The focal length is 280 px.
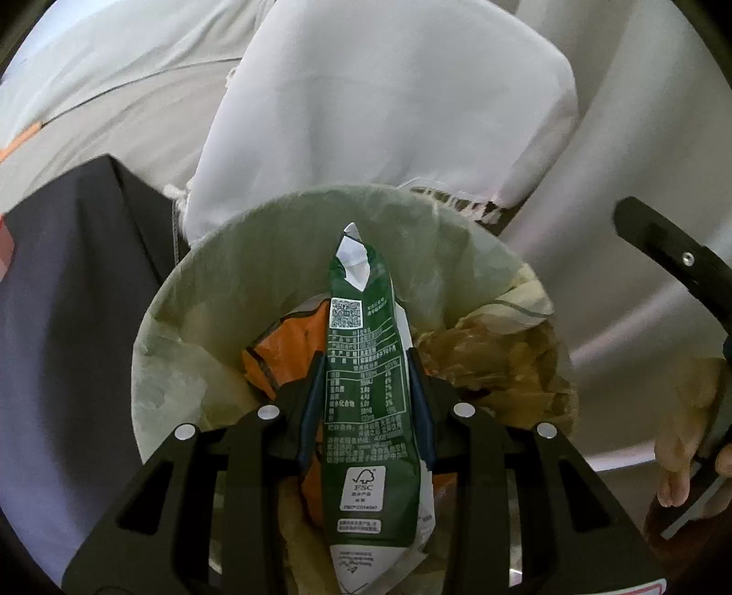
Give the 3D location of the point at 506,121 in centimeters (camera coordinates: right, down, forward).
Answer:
(13.9, -16.5, 21.0)

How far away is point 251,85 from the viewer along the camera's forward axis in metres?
0.12

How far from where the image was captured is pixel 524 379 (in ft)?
0.46

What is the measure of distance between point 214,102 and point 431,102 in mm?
305

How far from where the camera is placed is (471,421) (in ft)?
0.23

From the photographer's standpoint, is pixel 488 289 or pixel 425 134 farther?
pixel 425 134

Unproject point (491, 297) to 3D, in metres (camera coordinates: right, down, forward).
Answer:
(0.078, 0.003, 0.159)

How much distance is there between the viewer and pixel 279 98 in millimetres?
136

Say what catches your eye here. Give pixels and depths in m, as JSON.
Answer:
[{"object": "green carton", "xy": [366, 412], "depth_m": 0.094}, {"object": "lined trash bin", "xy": [192, 293], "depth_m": 0.111}]

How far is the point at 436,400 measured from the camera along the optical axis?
3.32 inches

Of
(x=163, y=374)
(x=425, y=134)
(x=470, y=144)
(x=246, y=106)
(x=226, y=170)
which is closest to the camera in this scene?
(x=163, y=374)

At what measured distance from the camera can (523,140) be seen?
0.24 metres

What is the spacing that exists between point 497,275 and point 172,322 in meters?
0.17

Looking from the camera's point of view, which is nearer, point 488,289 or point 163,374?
point 163,374

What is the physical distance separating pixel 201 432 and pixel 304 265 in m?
0.11

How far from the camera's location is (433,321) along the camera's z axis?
17.3 cm

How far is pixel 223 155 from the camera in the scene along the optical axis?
15.3cm

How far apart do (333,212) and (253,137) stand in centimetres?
7.6
